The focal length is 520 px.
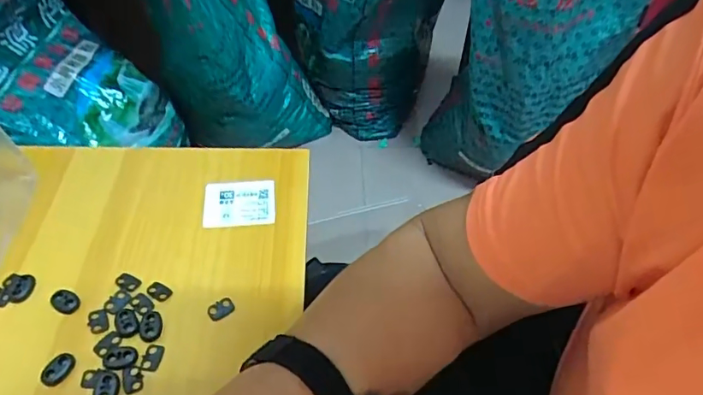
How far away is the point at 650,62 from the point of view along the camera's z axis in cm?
21.1

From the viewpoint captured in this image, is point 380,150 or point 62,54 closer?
point 62,54

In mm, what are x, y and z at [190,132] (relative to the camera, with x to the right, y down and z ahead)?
(-332, -133, 1069)

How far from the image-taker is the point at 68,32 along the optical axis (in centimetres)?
99.9

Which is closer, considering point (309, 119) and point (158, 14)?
point (158, 14)

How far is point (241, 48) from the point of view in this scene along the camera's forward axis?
37.54 inches

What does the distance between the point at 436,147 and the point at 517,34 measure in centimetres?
38.7

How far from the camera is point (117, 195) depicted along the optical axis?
0.439 m

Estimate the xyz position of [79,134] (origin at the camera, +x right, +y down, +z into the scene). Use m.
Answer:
(-0.464, -0.107, 0.883)

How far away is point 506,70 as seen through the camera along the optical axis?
0.850m

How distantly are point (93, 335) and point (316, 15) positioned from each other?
0.846m

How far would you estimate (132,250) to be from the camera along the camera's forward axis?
421 millimetres

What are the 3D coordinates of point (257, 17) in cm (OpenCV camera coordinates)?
(-18.4, -35.5, 102.2)

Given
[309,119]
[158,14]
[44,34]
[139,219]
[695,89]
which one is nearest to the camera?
[695,89]

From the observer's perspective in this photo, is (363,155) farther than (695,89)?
Yes

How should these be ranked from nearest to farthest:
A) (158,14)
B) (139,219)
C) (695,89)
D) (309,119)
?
(695,89) → (139,219) → (158,14) → (309,119)

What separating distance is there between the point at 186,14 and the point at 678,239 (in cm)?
73.4

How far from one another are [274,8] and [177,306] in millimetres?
815

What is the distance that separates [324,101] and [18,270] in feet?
2.897

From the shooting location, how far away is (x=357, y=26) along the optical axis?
3.526 feet

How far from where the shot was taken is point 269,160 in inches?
18.77

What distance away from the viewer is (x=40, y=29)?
92.5 cm

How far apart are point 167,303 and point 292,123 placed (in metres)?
0.791
